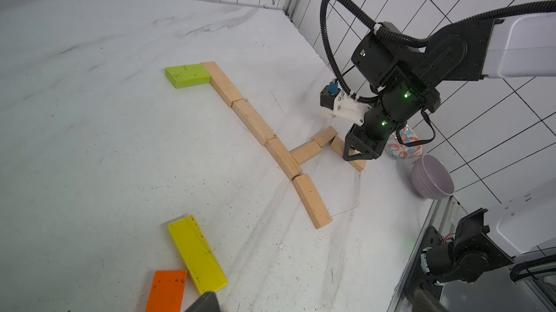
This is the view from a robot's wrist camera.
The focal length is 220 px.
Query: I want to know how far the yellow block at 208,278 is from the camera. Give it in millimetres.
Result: 240 mm or so.
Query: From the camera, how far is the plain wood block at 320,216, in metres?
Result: 0.360 m from the camera.
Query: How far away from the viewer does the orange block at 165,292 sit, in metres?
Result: 0.217 m, roughly.
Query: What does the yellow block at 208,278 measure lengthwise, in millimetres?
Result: I'd put the yellow block at 208,278 at 86 mm.
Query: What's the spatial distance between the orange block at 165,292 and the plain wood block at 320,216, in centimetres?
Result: They're about 22.1 cm apart.
